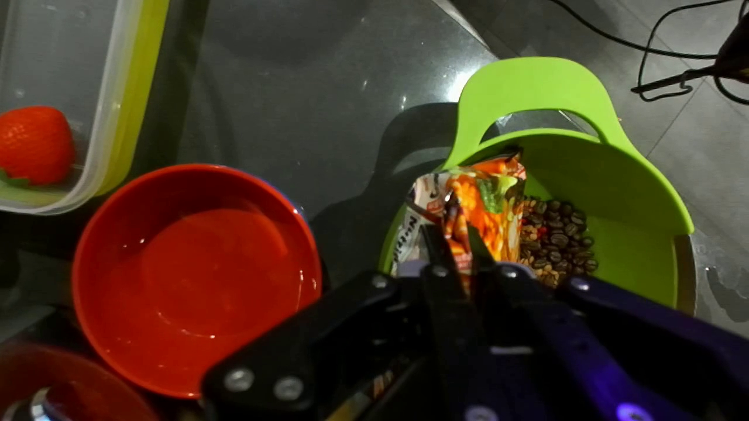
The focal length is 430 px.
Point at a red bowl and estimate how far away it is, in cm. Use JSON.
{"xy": [196, 265], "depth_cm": 29.4}
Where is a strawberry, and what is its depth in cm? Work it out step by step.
Pixel: (37, 152)
Edge pixels: (37, 106), (37, 184)
Span in pixels = 184 - 106 = 78 px
Actual span ≈ 4.6 cm
Distance = focal length · actual span / span in pixels = 430 · 4.6 / 78 = 25.4 cm
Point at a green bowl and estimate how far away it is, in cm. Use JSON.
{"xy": [588, 170], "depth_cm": 26.8}
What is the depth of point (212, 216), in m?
0.292
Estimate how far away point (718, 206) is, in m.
1.337
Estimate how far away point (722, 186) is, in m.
1.333
